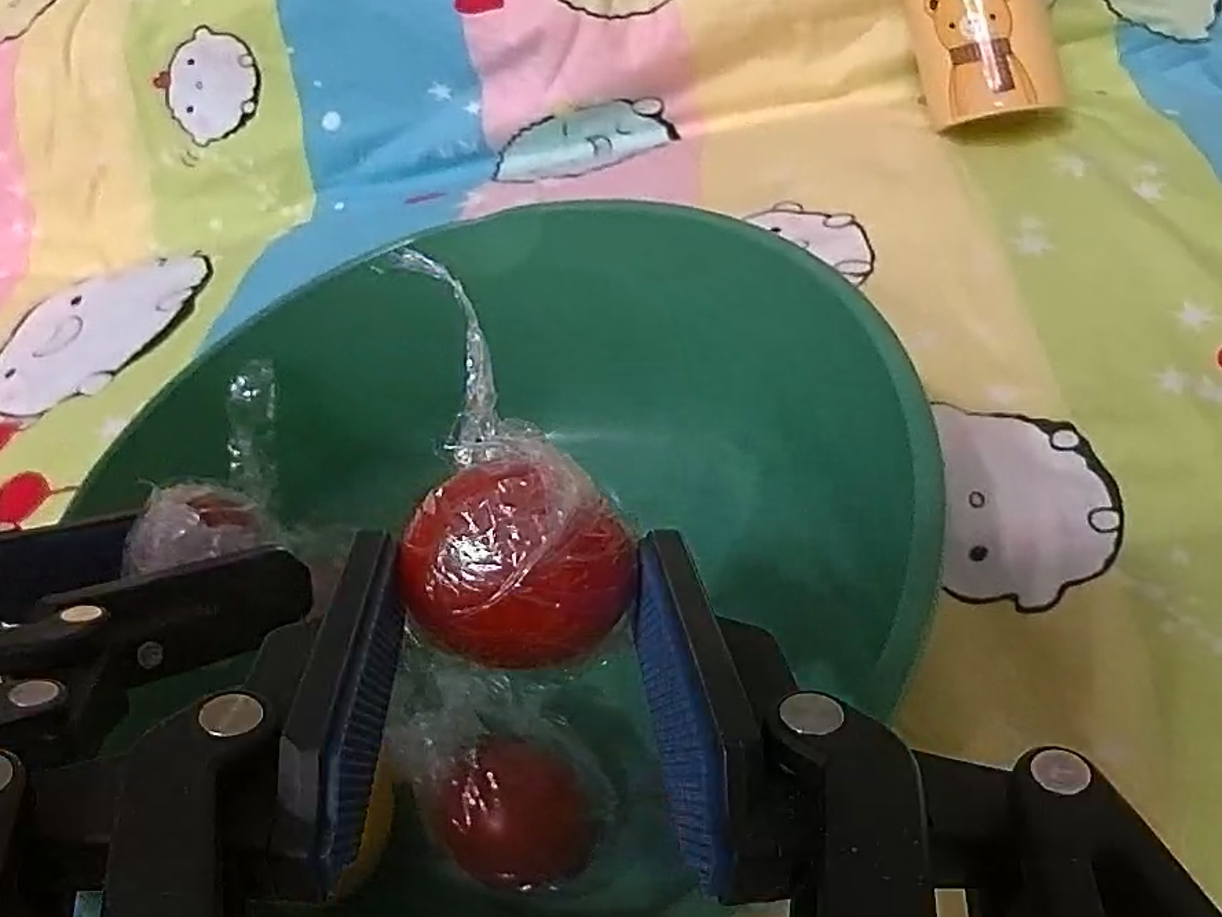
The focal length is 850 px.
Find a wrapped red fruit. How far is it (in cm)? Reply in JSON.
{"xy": [518, 566], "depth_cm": 11.0}
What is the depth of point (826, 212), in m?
0.329
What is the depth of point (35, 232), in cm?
57.2
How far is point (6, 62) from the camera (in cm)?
54.4
